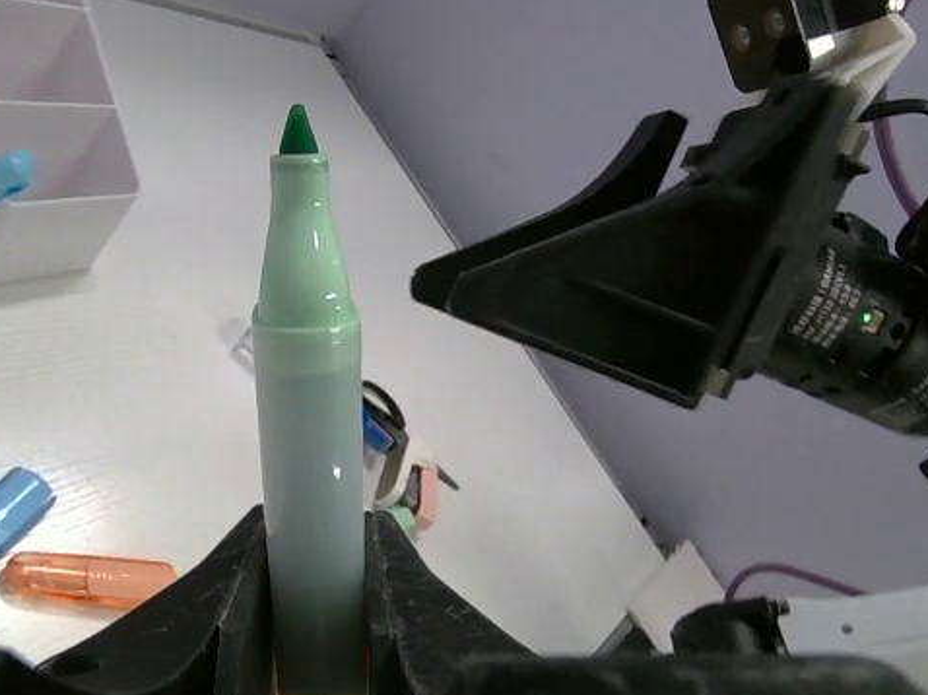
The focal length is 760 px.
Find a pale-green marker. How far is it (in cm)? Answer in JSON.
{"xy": [305, 321], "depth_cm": 9.6}
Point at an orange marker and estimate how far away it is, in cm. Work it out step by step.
Pixel: (68, 579)
Edges: (86, 604), (89, 556)
Apparent size = √((89 - 86)² + (604 - 556)²) = 48 px
Real size ≈ 2.4 cm
Depth = focal length × real size / apparent size = 760 × 2.4 / 48 = 38.0 cm
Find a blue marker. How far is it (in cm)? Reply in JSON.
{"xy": [18, 501], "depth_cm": 36.5}
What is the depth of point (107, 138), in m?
0.446
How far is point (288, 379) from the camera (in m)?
0.099
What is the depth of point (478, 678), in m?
0.034
